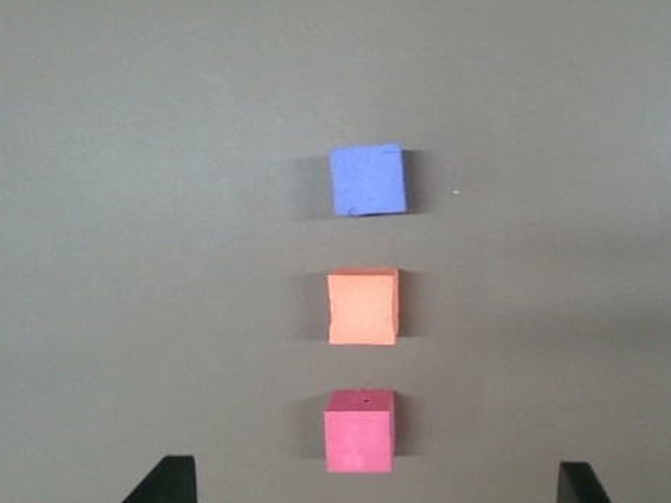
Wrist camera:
What does the purple-blue cube located at column 367, row 174 measure across?
[A] 62 mm [B] 97 mm
Answer:
A
The purple-blue cube located at column 367, row 174 is how far from the pink cube located at column 360, row 415?
[A] 384 mm [B] 122 mm [C] 217 mm [D] 69 mm
Answer:
C
Could you tell me the width of the pink cube located at column 360, row 415?
[A] 172 mm [B] 104 mm [C] 38 mm [D] 63 mm
Answer:
D
gripper aperture needed for the orange block?
[A] 12 mm [B] 128 mm [C] 27 mm [D] 59 mm
Answer:
D
